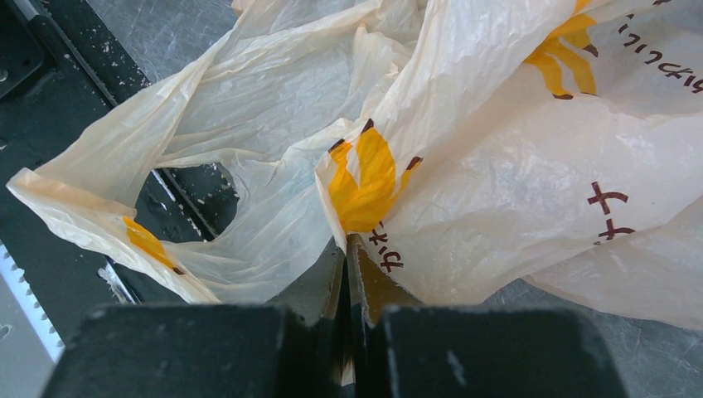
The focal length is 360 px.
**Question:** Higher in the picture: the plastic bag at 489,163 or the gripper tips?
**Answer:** The plastic bag at 489,163.

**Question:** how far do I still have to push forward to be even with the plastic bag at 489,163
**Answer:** 22 mm.

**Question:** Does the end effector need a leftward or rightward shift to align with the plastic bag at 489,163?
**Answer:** Right.

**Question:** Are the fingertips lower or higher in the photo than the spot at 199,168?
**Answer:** Lower.

